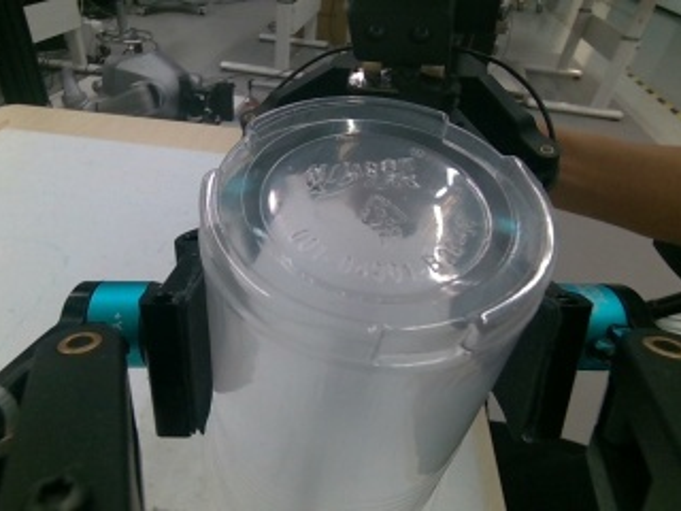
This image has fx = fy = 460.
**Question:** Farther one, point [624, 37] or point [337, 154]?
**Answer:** point [624, 37]

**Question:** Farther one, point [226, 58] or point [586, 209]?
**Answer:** point [226, 58]

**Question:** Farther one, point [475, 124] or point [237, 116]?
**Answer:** point [237, 116]

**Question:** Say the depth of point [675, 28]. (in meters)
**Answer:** 4.69m

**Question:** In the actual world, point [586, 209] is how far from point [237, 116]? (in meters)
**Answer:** 1.91m

